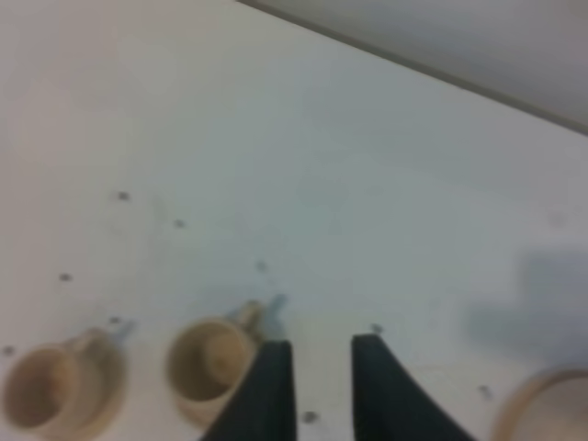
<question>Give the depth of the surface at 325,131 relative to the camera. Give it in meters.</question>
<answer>0.447 meters</answer>
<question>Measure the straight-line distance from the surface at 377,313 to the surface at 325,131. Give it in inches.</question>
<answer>6.0 inches</answer>
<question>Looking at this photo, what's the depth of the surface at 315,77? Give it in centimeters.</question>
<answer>46.8 centimeters</answer>
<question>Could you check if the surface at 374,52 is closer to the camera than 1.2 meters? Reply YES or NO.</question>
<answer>YES</answer>
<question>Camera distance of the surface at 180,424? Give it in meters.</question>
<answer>0.380 meters</answer>
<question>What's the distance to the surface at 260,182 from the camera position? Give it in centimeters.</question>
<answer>44.0 centimeters</answer>
